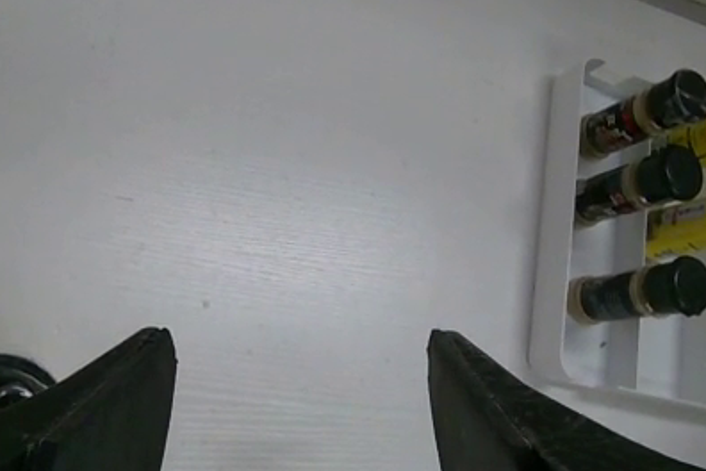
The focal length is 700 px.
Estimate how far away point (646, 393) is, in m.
0.527
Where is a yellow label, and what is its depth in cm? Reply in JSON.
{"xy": [697, 225], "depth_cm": 52.3}
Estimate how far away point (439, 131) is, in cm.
53.3
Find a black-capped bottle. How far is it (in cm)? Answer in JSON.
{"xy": [673, 104], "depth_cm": 49.4}
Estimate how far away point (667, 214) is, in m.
0.549
